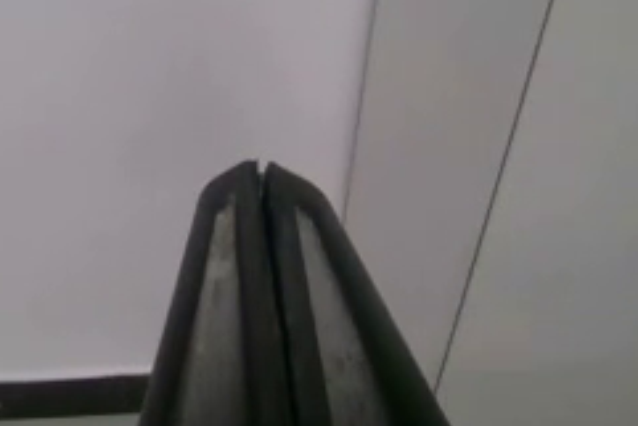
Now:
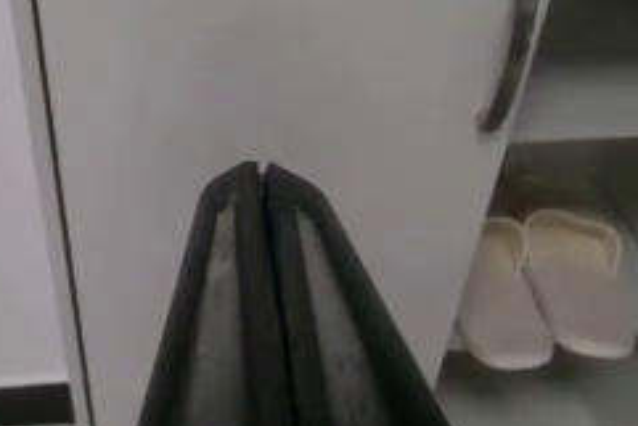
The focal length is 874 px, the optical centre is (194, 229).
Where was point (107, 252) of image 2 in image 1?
[519, 239]
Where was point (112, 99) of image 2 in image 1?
[580, 105]
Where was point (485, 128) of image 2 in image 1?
out of view
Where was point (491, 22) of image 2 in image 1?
out of view
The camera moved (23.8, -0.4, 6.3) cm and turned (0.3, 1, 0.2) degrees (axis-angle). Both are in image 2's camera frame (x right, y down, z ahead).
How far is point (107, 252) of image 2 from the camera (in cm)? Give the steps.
Same point in image 1: (519, 239)
Lens distortion: small
Without the rotation = (519, 239) rotated by (-0.3, -1, -0.2) degrees = (502, 242)
Parallax in x = 502 − 107 = 395 px
Pixels from centre = 502 − 194 = 308 px
Depth = (focal length × move right − pixels from centre × move ahead) / parallax = (874 × 23.8 − 308 × 6.3) / 395 = (20801.2 − 1940.4) / 395 = 18860.8 / 395 = 47.7 cm
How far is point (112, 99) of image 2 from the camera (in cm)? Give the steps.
Same point in image 1: (580, 105)
Lens distortion: small
Without the rotation = (580, 105) rotated by (-0.3, -1, -0.2) degrees = (561, 109)
Parallax in x = 561 − 112 = 449 px
Pixels from centre = 561 − 194 = 367 px
Depth = (focal length × move right − pixels from centre × move ahead) / parallax = (874 × 23.8 − 367 × 6.3) / 449 = (20801.2 − 2312.1) / 449 = 18489.1 / 449 = 41.2 cm
